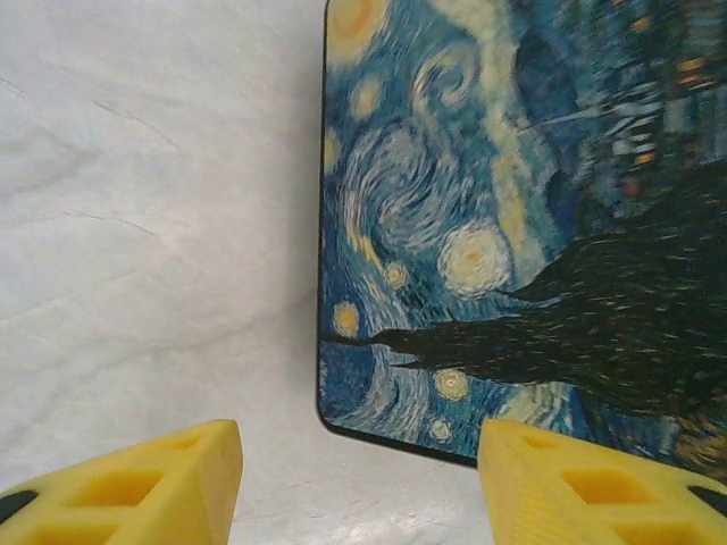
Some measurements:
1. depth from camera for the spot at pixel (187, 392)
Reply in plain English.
It's about 25.7 centimetres away.
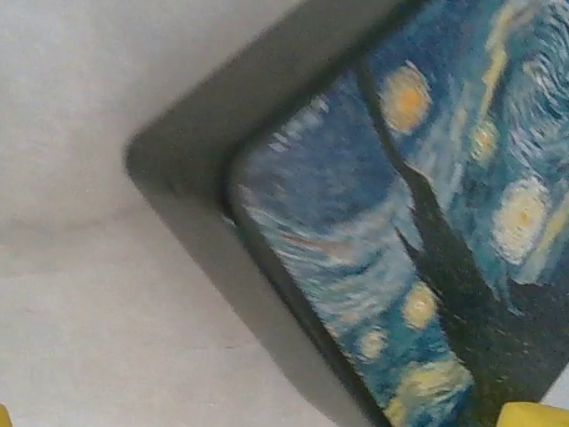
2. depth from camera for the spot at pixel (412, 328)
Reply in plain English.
It's about 15.4 centimetres away.
